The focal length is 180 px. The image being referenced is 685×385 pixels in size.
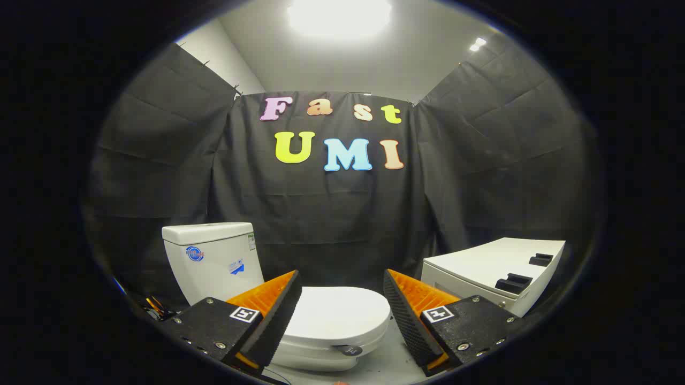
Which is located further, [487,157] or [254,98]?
[254,98]

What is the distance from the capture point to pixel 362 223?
1.127 m

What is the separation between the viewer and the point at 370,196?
1155mm

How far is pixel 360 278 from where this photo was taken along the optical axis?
108.1cm

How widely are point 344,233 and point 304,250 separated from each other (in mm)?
285

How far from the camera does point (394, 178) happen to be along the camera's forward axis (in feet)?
3.959

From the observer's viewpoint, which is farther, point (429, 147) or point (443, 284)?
point (429, 147)

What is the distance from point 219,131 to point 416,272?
185.0cm

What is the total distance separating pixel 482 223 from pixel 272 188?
4.144ft

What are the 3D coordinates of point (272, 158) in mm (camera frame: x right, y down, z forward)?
(-505, -312, 1041)

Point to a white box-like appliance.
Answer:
[492, 272]

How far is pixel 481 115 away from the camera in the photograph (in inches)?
27.04

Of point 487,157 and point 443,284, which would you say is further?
point 487,157

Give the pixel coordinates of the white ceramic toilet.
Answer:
(299, 315)

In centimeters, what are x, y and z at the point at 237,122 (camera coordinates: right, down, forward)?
(-79.9, -63.2, 95.3)

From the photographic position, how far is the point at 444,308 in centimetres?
6.5

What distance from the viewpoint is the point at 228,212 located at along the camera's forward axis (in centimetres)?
89.8

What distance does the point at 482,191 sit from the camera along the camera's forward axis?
758mm

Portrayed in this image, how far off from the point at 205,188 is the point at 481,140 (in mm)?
1685
